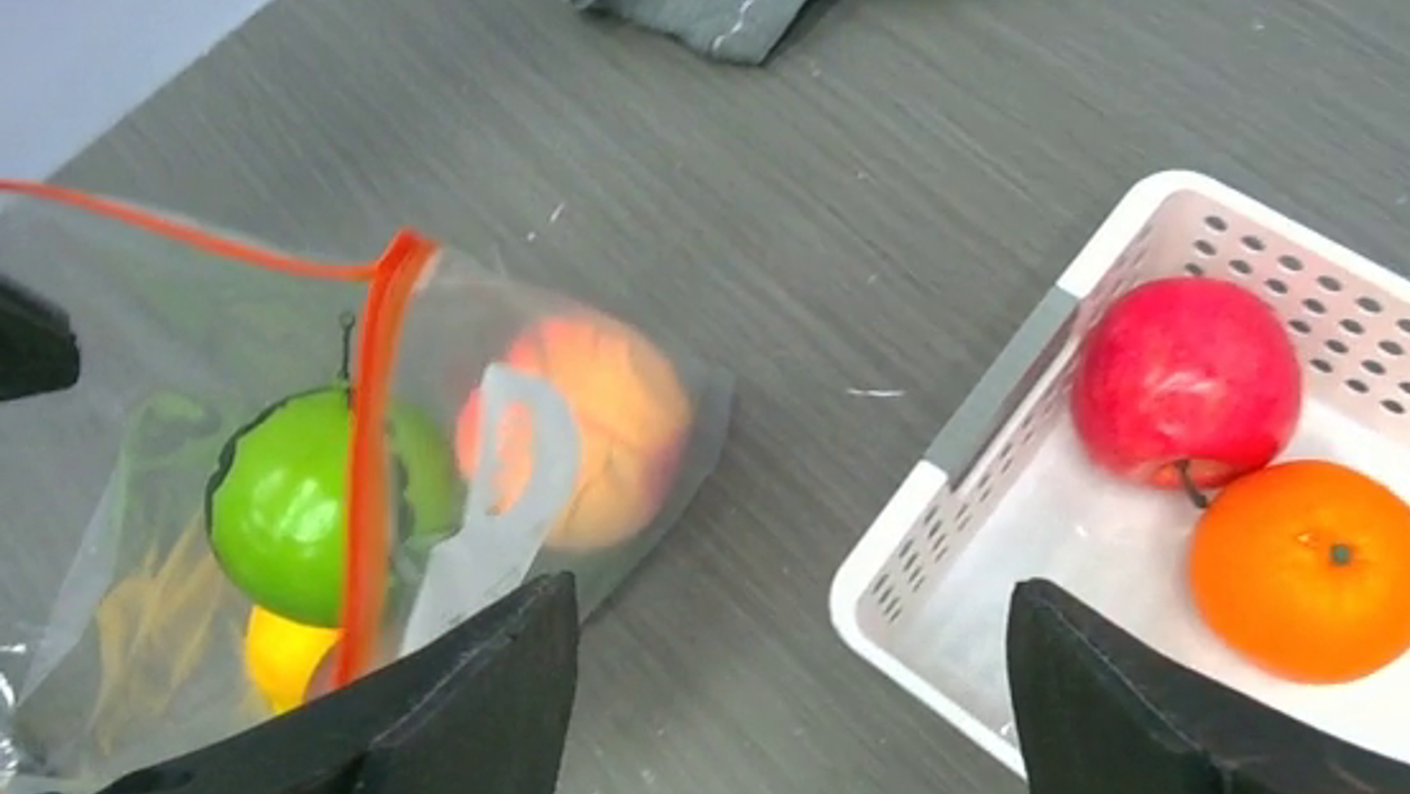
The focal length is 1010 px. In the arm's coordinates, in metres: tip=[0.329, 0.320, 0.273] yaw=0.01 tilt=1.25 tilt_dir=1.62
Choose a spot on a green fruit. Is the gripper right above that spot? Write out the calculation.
Green fruit: pixel (274, 496)
Where the gripper would land: (880, 766)
Gap right in the image ≈ -0.176 m
Gap up in the image ≈ 0.070 m
Image right, in the arm's axes = (cos(yaw), sin(yaw)) = (cos(0.01), sin(0.01)) = (1.000, 0.010)
Image up, in the arm's axes = (-sin(yaw), cos(yaw)) = (-0.010, 1.000)
Move = gap right × image right + gap up × image up = -0.176 × (1.000, 0.010) + 0.070 × (-0.010, 1.000) = (-0.177, 0.068) m
Target = tip + move = (0.329, 0.320) + (-0.177, 0.068) = (0.152, 0.388) m
Distance to move = √((-0.177)² + 0.068²) = 0.190 m
Lined up (within 0.02 m)? 0.190 ≥ 0.02, so no
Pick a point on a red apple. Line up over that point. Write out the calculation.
Red apple: pixel (1189, 363)
Where the gripper would land: (880, 766)
Gap right in the image ≈ 0.113 m
Gap up in the image ≈ 0.122 m
Image right, in the arm's axes = (cos(yaw), sin(yaw)) = (cos(0.01), sin(0.01)) = (1.000, 0.010)
Image up, in the arm's axes = (-sin(yaw), cos(yaw)) = (-0.010, 1.000)
Move = gap right × image right + gap up × image up = 0.113 × (1.000, 0.010) + 0.122 × (-0.010, 1.000) = (0.112, 0.123) m
Target = tip + move = (0.329, 0.320) + (0.112, 0.123) = (0.441, 0.443) m
Distance to move = √(0.112² + 0.123²) = 0.166 m
Lined up to begin with (within 0.02 m)? 0.166 ≥ 0.02, so no
